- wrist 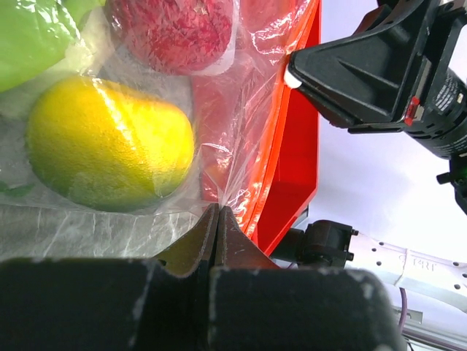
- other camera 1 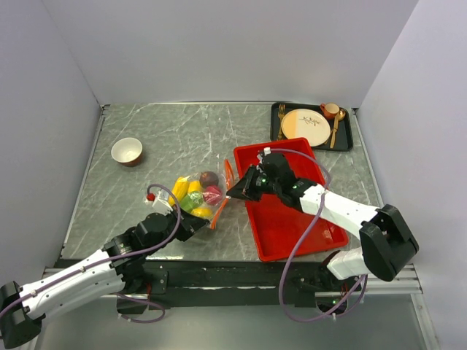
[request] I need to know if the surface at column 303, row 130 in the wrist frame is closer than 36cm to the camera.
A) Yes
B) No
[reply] B
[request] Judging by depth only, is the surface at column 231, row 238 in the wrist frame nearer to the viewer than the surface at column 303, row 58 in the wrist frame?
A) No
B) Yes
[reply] B
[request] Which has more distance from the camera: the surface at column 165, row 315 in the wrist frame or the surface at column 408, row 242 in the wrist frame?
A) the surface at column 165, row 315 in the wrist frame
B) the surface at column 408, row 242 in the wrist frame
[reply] B
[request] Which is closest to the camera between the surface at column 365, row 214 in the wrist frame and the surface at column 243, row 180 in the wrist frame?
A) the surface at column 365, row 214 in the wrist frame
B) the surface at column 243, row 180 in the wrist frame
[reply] B
